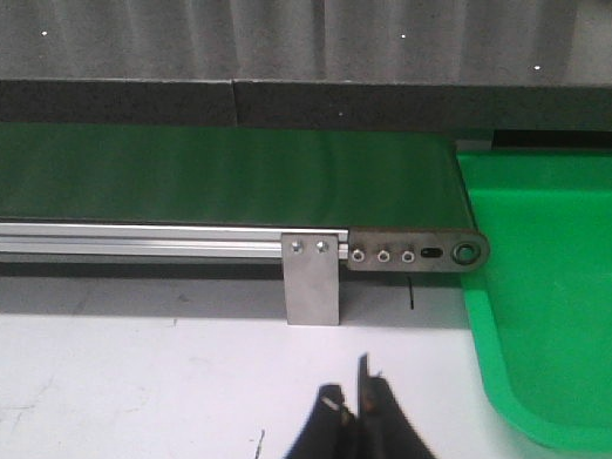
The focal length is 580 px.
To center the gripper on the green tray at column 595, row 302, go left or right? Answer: The green tray at column 595, row 302? right.
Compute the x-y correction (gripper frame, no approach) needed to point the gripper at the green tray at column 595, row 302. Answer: Move the gripper 0.165 m right and 0.089 m down.
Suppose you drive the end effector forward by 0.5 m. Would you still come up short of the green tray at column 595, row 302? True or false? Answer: False
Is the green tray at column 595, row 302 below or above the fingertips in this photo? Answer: In the photo, the green tray at column 595, row 302 is above the fingertips.
